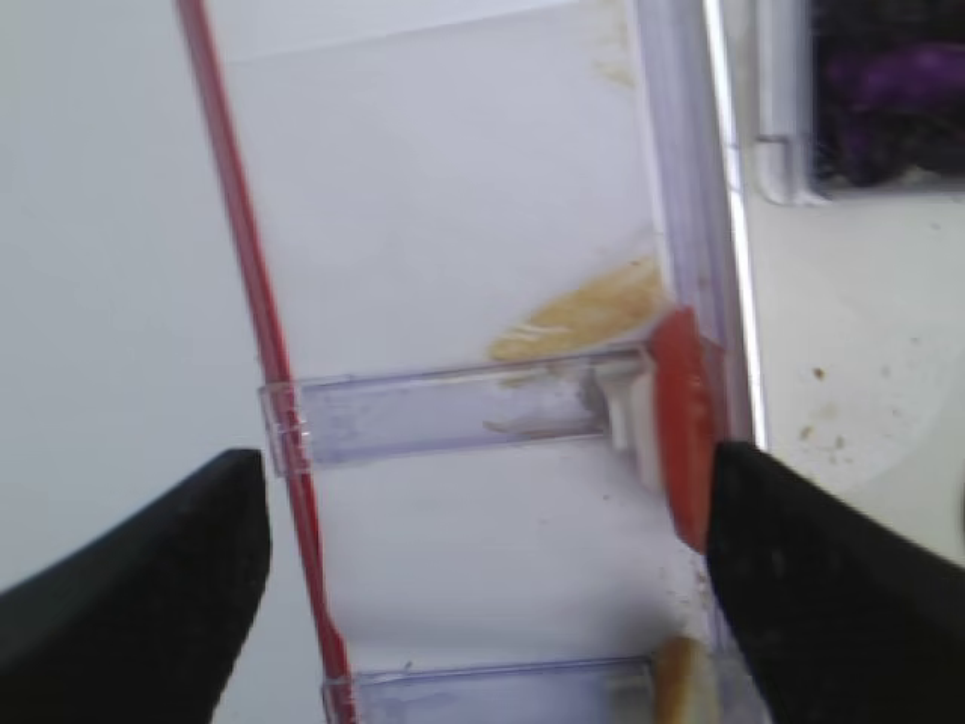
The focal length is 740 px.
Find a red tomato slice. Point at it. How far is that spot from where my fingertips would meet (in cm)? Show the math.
Where the fingertips would meet: pixel (490, 498), depth ≈ 12.1 cm
Red tomato slice: pixel (682, 391), depth ≈ 23.3 cm
Ahead = object depth − fingertip depth = 23.3 − 12.1 = 11.2 cm
Right of the fingertips ≈ 6.1 cm
Down from the fingertips ≈ -0.8 cm
Distance = √(ahead² + right² + down²) = √(11.2² + 6.1² + (-0.8)²) = 12.8 cm
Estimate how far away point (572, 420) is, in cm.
29.8
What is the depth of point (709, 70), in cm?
26.7
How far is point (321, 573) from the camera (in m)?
0.321
